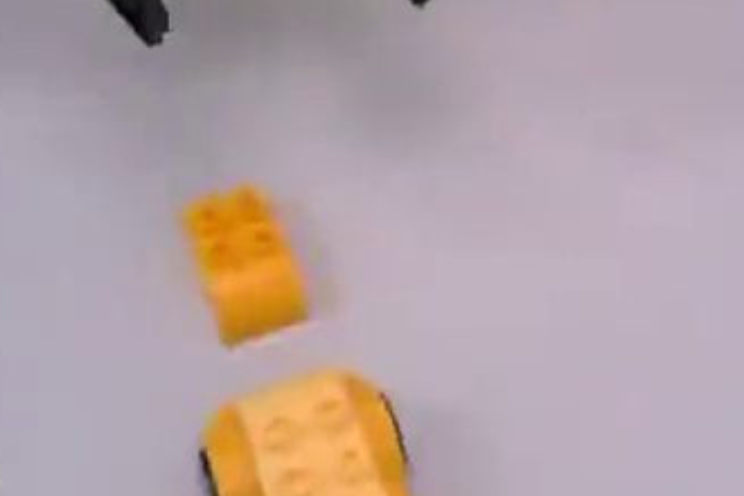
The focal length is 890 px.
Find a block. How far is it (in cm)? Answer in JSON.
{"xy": [251, 276], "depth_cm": 31.4}
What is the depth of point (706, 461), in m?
0.30
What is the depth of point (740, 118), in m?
0.42
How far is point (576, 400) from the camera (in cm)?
31.5
